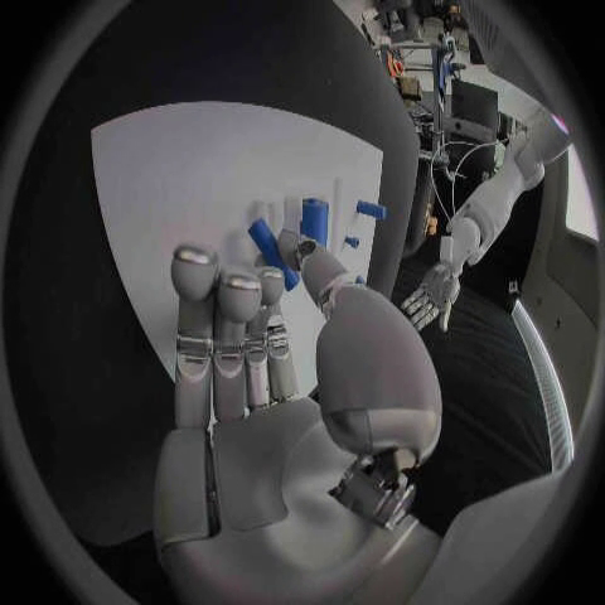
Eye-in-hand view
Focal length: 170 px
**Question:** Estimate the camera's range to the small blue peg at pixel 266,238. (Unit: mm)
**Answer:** approx. 134 millimetres

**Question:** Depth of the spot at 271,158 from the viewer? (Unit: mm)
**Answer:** approx. 124 millimetres

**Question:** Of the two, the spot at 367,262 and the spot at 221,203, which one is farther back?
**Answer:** the spot at 367,262

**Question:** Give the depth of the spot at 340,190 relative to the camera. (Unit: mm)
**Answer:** approx. 198 millimetres

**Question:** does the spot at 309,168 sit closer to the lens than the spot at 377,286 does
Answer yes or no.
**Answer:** yes

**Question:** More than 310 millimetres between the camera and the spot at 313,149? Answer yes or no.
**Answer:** no

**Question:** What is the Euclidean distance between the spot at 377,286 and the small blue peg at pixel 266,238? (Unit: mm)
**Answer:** approx. 459 millimetres

